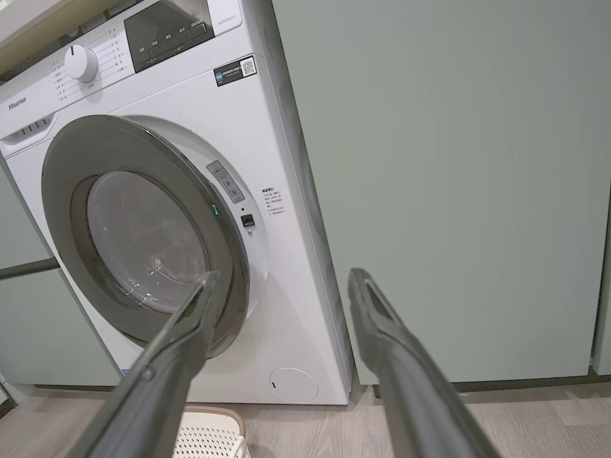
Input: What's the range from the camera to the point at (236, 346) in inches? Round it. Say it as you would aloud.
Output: Twenty-seven inches.
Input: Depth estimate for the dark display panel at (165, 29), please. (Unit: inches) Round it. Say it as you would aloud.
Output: Eighteen inches.
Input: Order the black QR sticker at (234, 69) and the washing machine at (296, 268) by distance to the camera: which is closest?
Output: The black QR sticker.
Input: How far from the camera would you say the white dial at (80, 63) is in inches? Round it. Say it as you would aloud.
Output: Nineteen inches.
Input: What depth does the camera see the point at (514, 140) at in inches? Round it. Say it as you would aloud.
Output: Eighteen inches.
